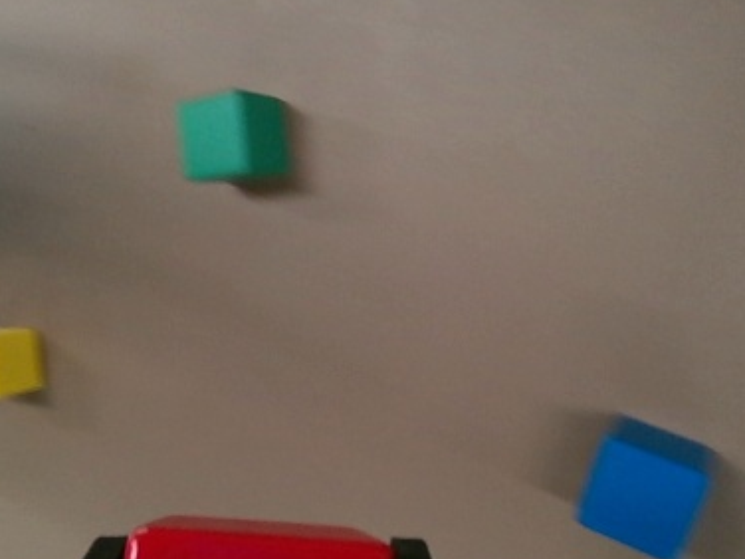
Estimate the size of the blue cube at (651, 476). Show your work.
True size ≈ 6.2 cm
Endpoints: (622, 544), (671, 433)
Apparent size = √((671 - 622)² + (544 - 433)²) = 121 px
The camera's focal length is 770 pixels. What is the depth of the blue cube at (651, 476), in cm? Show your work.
Distance from the camera = focal length · true size / apparent size = 770 · 6.2 / 121 = 39.5 cm
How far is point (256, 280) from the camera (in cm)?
52.3
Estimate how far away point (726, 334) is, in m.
0.384
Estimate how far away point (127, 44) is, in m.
0.556
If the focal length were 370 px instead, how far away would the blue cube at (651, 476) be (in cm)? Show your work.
Distance from the camera = focal length · true size / apparent size = 370 · 6.2 / 121 = 19.0 cm
